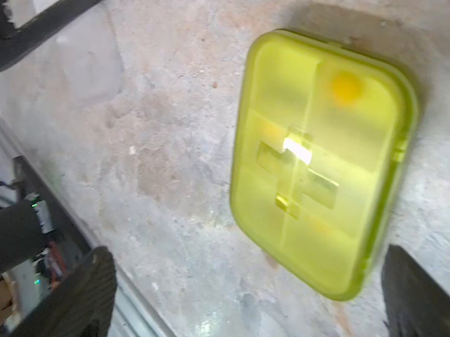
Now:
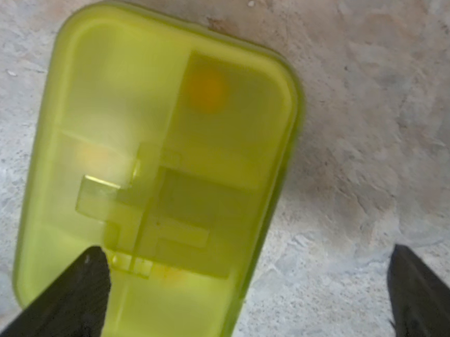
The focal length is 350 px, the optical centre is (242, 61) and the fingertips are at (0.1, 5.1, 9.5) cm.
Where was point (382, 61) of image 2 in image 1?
out of view
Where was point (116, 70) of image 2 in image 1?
[282, 75]
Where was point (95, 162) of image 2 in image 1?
[268, 132]
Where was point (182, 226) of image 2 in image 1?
[321, 190]
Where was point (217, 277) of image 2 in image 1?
[346, 234]
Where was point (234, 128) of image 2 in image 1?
[355, 121]
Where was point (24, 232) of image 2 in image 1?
[234, 171]
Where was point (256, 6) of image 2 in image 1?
[387, 25]
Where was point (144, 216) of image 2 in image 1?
[294, 173]
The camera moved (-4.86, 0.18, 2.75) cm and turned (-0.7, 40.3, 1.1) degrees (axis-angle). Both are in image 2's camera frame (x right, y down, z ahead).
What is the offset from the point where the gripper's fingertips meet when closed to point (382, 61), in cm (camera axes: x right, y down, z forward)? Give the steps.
Match in image 1: out of view, so can't triangulate
Estimated depth ≈ 11.3 cm
Right of the camera = (x - centre x) · depth / focal length = (382 - 242) · 11.3 / 350 = 4.5 cm
Down from the camera = (y - centre y) · depth / focal length = (61 - 61) · 11.3 / 350 = 0.0 cm
From the fingertips = (right, down, depth) - fingertips = (4.5, 0.0, 11.3) - (0.1, 5.1, 9.5) = (4.4, -5.1, 1.8) cm
If I closed now, would that point be between the fingertips? no
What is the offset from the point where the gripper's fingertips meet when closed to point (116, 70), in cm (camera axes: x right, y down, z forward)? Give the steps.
Match in image 1: (282, 75)
Lens distortion: small
With the camera's turn undone = (282, 75) rotated by (0.7, -40.3, -1.1) degrees = (8, 75)
Shift in x = 8 - 116 = -108 px
Pixels from centre = 8 - 242 = -234 px
Depth = (focal length · move right - pixels from centre · move ahead) / shift = (350 · (-4.86) - (-234) · 2.75) / (-108) = (-1701 - (-643.5)) / (-108) = -1057.5 / (-108) = 9.8 cm
Right of the camera = (x - centre x) · depth / focal length = (116 - 242) · 9.8 / 350 = -3.5 cm
Down from the camera = (y - centre y) · depth / focal length = (70 - 61) · 9.8 / 350 = 0.3 cm
From the fingertips = (right, down, depth) - fingertips = (-3.5, 0.3, 9.8) - (0.1, 5.1, 9.5) = (-3.6, -4.8, 0.3) cm
If I closed now, would that point be between the fingertips? no
